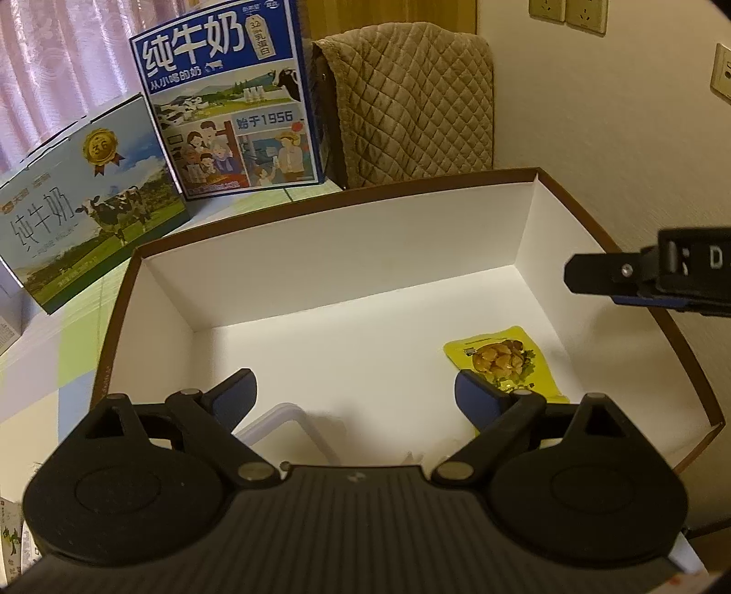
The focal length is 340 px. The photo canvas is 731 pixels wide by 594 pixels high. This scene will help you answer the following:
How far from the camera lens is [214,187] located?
464 millimetres

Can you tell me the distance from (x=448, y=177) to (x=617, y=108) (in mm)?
496

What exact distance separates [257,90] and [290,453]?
0.394 meters

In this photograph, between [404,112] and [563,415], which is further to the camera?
[404,112]

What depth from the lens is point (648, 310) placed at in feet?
0.519

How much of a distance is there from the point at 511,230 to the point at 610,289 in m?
0.180

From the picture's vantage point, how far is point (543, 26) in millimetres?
438

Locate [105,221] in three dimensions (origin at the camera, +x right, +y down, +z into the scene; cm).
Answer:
(-33.1, -9.1, 35.3)

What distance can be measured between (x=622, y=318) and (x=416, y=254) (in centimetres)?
18.1

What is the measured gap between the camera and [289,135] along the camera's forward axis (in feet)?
1.337

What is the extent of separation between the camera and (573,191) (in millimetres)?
601

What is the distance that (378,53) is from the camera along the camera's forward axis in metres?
0.478

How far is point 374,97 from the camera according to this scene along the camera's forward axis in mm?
520

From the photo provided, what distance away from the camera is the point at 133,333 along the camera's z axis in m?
0.202

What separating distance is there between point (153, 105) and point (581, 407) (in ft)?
1.717

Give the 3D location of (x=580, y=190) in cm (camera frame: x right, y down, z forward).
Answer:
(46.9, -21.0, 58.5)

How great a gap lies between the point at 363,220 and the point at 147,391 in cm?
20.6

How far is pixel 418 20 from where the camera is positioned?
0.504 meters

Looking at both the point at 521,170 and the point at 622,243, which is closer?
the point at 521,170

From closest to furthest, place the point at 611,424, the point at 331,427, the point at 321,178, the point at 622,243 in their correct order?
the point at 611,424 → the point at 331,427 → the point at 321,178 → the point at 622,243

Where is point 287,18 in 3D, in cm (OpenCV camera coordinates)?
(-7.9, -30.7, 28.8)

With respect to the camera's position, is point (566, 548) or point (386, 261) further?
point (386, 261)

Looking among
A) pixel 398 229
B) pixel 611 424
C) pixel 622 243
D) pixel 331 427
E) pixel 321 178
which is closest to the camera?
pixel 611 424
